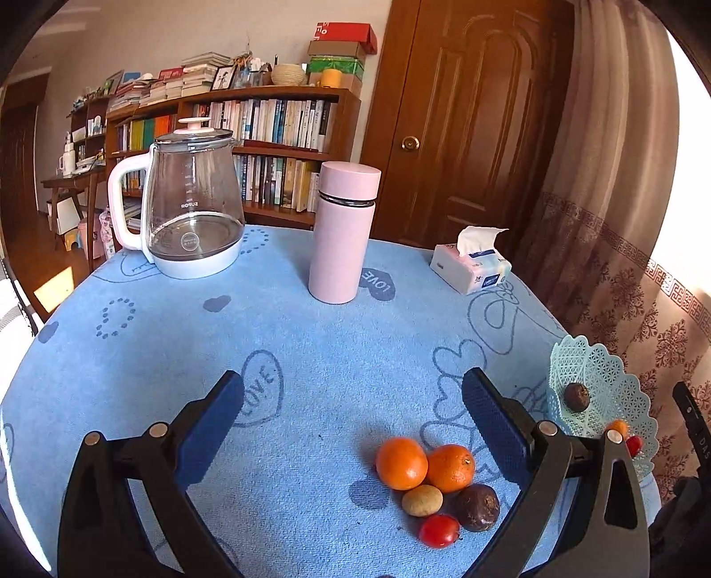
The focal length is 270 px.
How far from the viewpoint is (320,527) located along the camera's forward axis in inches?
5.14

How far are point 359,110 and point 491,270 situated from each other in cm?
97.8

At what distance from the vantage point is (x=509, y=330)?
1.135 feet

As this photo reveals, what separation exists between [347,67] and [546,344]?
109.9 centimetres

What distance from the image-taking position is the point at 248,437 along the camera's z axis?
0.580ft

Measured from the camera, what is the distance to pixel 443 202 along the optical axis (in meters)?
1.128

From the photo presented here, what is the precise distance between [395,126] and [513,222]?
68.9cm

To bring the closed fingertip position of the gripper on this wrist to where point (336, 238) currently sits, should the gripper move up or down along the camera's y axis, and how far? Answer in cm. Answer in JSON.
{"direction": "up", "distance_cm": 9.3}

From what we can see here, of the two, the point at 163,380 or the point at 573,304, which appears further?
the point at 573,304

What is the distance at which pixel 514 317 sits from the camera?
0.378 m

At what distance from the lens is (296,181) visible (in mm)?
1036

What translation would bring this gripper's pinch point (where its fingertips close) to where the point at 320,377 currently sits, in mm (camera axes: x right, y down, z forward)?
(-29, 42, 110)

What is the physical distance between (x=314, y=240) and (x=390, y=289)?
0.445ft

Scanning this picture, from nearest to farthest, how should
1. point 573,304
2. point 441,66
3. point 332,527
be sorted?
1. point 332,527
2. point 573,304
3. point 441,66

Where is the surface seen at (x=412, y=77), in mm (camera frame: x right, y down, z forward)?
(252, -913, 873)

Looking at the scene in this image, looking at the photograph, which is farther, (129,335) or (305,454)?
(129,335)

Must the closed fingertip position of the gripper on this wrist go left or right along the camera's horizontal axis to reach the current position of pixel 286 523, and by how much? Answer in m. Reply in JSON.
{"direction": "left", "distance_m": 0.043}

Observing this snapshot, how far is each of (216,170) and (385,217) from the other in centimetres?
99.9

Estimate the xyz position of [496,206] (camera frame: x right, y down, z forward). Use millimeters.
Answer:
(649, -395, 1075)

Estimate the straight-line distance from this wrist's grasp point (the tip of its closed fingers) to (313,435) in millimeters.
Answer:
102

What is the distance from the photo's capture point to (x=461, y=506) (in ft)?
0.447

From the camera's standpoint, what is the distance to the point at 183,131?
0.807 ft

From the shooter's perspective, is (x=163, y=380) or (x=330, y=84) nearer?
(x=163, y=380)

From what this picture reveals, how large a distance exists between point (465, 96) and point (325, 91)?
0.592 metres

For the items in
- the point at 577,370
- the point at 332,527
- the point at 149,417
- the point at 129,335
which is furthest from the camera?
the point at 577,370

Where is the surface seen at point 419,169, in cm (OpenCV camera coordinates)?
(28.9, -53.9, 107.9)

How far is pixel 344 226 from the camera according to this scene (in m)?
0.283
